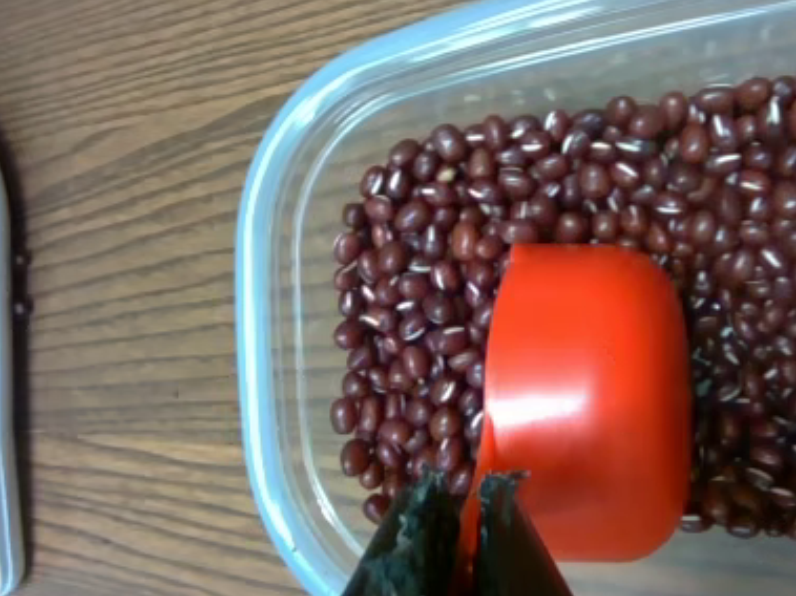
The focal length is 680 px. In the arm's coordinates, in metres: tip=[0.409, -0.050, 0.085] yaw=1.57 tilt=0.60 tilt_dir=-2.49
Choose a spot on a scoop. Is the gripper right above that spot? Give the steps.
Scoop: at (587, 353)
Going straight down, the gripper lands at: (522, 482)
Gap right in the image ≈ 0.009 m
Gap up in the image ≈ 0.021 m
Image right, in the arm's axes = (cos(yaw), sin(yaw)) = (cos(1.57), sin(1.57)) = (0.001, 1.000)
Image up, in the arm's axes = (-sin(yaw), cos(yaw)) = (-1.000, 0.001)
Move = gap right * image right + gap up * image up = 0.009 * (0.001, 1.000) + 0.021 * (-1.000, 0.001) = (-0.021, 0.009) m
Target = tip + move = (0.409, -0.050) + (-0.021, 0.009) = (0.388, -0.041) m
Distance to move = sqrt((-0.021)^2 + 0.009^2) = 0.023 m
Lined up (within 0.02 m)? 0.023 >= 0.02, so no
